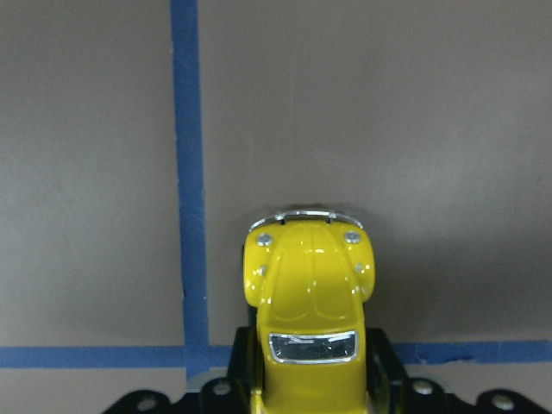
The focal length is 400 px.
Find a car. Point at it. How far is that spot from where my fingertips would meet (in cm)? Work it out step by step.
Where the fingertips would meet: pixel (309, 351), depth: about 16.0 cm
Car: pixel (309, 276), depth: about 13.8 cm
Forward = object depth - fingertip depth = 13.8 - 16.0 = -2.2 cm
Right of the fingertips: about -0.2 cm
Down from the fingertips: about -3.4 cm
Total distance = sqrt(forward^2 + right^2 + down^2) = sqrt((-2.2)^2 + (-0.2)^2 + (-3.4)^2) = 4.1 cm
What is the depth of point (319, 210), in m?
0.159
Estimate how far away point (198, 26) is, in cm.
15.0
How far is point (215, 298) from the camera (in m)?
0.169
